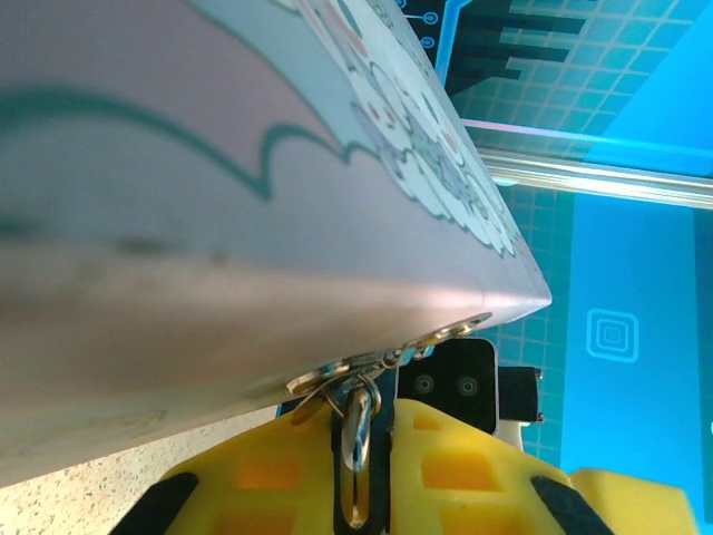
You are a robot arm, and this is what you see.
the spot at (342, 108) vs the spot at (695, 394) nearer ... the spot at (342, 108)
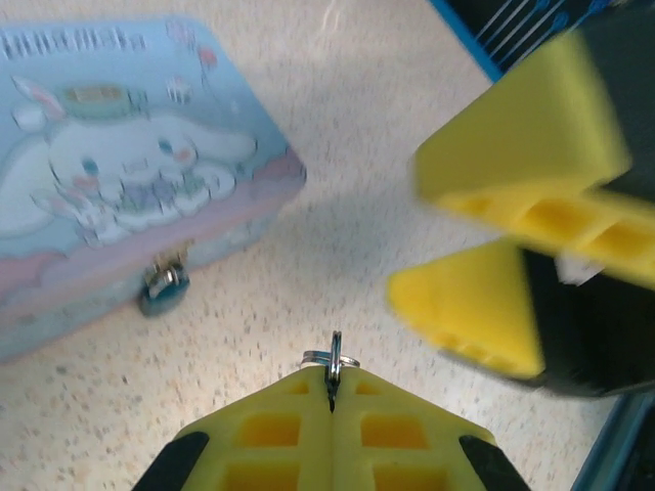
the spot at (134, 368) vs the spot at (509, 75) nearer ... the spot at (509, 75)
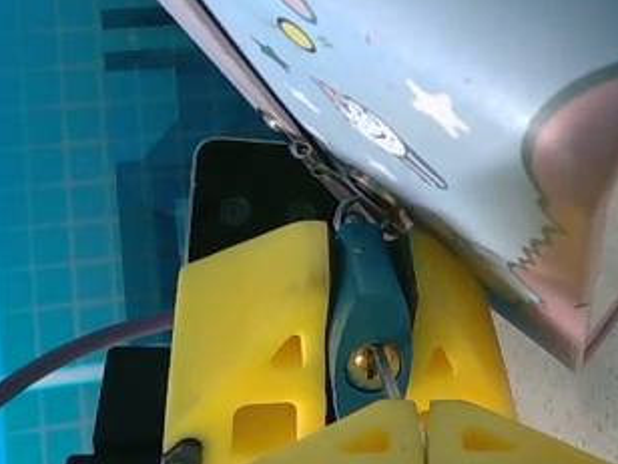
the spot at (225, 193) vs the spot at (506, 456) nearer ... the spot at (506, 456)
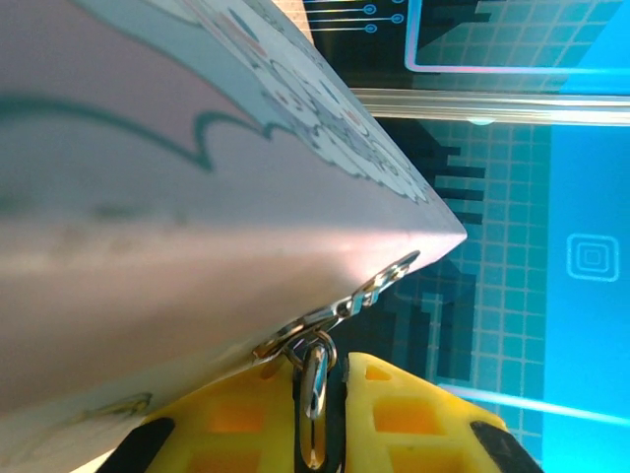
the spot at (478, 119) vs the spot at (312, 426) nearer ... the spot at (312, 426)
